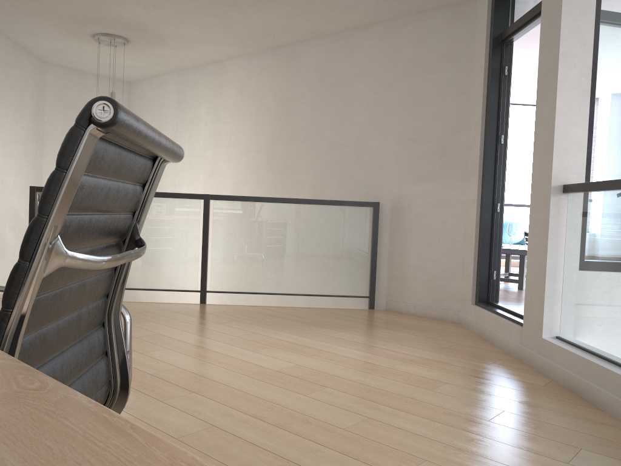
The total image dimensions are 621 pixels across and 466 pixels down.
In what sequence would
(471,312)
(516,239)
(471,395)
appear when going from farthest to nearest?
(516,239), (471,312), (471,395)

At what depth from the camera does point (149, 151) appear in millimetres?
891

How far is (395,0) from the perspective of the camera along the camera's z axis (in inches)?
180

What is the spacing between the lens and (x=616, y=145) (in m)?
3.32

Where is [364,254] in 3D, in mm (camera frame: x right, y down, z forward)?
(501, 201, 5018)

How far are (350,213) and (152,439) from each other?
4.76 metres

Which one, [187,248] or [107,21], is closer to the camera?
[187,248]

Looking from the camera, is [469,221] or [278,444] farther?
[469,221]

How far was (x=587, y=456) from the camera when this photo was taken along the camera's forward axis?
202 centimetres

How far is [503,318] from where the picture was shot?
372cm

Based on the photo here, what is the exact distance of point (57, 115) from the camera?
7.26 m

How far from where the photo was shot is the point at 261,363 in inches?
121

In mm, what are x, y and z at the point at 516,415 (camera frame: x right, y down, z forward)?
(927, 821, 2414)

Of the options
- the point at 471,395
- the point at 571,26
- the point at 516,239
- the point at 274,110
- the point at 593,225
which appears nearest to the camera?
the point at 471,395

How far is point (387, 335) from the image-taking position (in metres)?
3.95

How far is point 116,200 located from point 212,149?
5985 mm

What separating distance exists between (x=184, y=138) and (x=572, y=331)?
18.0ft

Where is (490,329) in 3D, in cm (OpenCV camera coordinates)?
(130, 69, 388)

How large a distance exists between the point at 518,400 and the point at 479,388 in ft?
0.73

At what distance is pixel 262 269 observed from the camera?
4.96m

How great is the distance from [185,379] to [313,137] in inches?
136

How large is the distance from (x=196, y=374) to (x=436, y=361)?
4.73 ft
